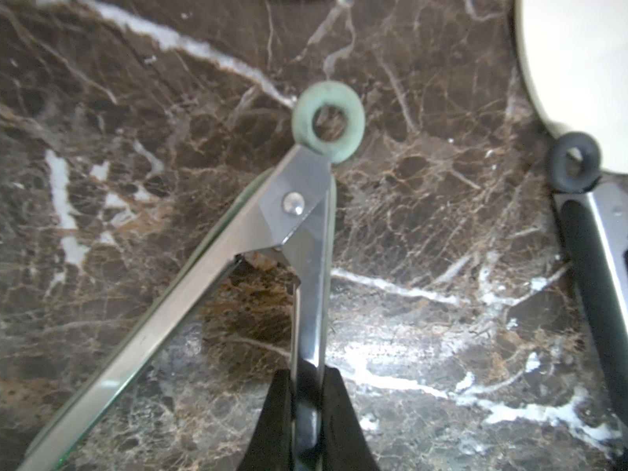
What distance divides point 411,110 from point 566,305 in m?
0.126

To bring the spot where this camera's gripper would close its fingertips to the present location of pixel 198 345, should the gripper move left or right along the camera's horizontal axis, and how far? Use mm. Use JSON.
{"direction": "left", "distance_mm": 44}

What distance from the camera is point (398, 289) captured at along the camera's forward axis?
0.398ft

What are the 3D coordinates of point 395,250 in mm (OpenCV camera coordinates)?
(36, 6, 119)

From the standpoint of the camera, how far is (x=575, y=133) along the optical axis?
0.372 feet

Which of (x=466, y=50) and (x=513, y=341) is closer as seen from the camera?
(x=466, y=50)

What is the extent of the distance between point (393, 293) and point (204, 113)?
0.105 m

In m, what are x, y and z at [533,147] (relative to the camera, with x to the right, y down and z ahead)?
(0.103, -0.038, 0.127)

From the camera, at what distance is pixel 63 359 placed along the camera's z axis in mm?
97

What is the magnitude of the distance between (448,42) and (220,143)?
10.3cm

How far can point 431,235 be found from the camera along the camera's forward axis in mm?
121

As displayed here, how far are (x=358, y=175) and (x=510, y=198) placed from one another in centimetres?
7.6

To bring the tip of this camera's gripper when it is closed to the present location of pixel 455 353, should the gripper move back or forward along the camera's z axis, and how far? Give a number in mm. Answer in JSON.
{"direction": "forward", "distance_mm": 36}

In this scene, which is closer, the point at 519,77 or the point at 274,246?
the point at 274,246

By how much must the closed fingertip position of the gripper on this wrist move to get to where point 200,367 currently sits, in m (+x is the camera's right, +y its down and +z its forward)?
(-0.044, 0.001, 0.012)

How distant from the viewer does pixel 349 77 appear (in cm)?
10.6

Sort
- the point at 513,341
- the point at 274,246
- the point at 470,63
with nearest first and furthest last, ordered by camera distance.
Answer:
1. the point at 274,246
2. the point at 470,63
3. the point at 513,341

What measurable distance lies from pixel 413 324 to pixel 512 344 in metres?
0.057

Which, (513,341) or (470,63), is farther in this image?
(513,341)

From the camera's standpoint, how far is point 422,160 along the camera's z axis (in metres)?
0.116

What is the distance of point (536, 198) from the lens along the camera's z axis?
13.0cm

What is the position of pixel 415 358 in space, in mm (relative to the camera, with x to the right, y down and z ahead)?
(48, 55, 127)

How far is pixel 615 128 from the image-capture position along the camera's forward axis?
13.0 centimetres

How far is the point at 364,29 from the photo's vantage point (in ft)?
0.346

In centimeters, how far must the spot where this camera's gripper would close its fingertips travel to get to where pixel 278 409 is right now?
2.3

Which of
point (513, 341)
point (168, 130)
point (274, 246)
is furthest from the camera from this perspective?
point (513, 341)
